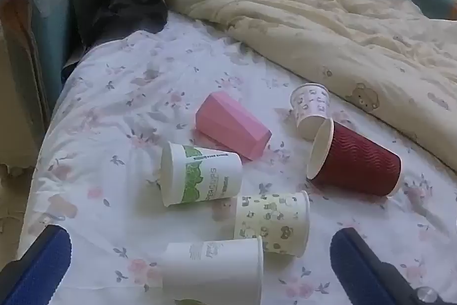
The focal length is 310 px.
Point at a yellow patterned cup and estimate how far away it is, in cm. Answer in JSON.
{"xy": [272, 223], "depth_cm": 27.9}
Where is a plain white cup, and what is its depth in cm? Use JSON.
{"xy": [213, 275], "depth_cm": 23.1}
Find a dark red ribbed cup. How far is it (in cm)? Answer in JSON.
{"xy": [354, 158], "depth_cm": 35.5}
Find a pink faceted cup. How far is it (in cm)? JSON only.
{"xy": [232, 126], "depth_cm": 41.3}
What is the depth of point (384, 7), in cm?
91.2
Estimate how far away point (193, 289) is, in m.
0.234
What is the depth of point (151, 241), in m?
0.313
